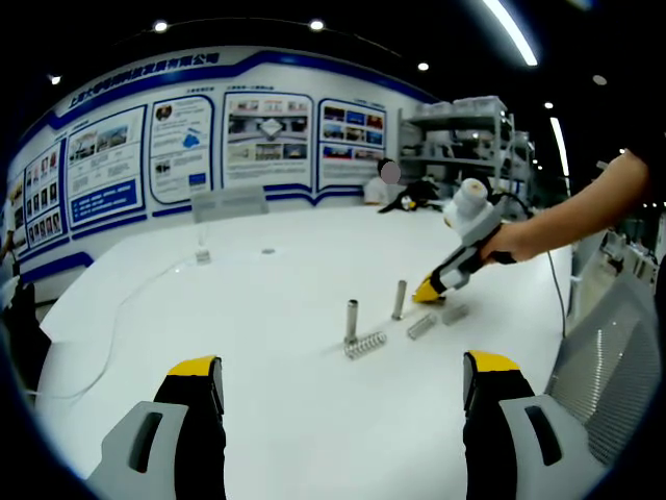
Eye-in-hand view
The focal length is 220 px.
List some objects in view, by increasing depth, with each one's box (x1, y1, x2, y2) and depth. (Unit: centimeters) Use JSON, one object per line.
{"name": "metal spring", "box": [344, 332, 387, 359], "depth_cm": 24.1}
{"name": "silver metal rod", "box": [344, 300, 358, 345], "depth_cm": 25.1}
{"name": "metal spring", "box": [407, 314, 437, 340], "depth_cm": 28.0}
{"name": "silver metal rod", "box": [391, 280, 407, 321], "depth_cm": 28.2}
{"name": "grey mesh chair", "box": [191, 186, 268, 223], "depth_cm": 95.0}
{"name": "white storage box", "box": [453, 96, 507, 115], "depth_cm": 152.3}
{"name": "white storage box", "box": [416, 101, 454, 117], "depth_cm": 204.8}

